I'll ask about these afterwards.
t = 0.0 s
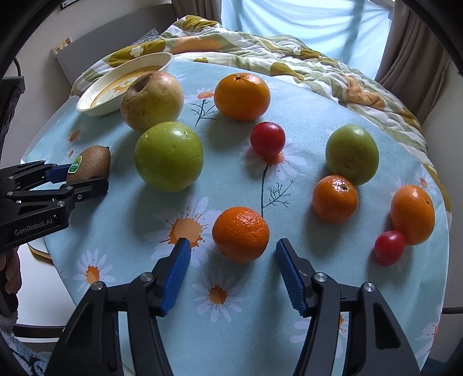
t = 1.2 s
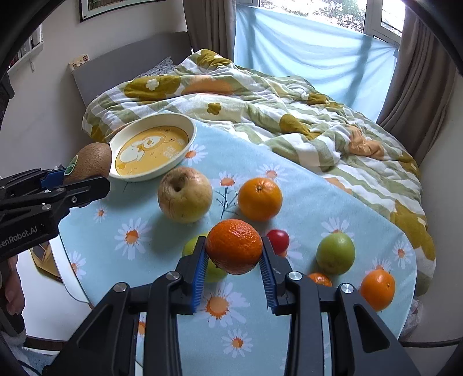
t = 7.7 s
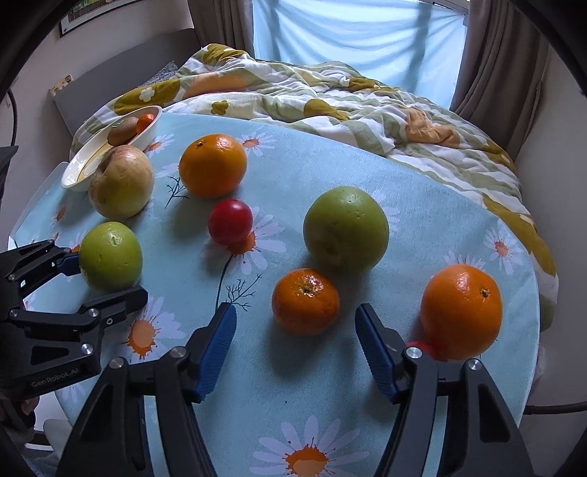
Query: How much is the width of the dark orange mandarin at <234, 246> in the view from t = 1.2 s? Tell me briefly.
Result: About 1.3 inches across.
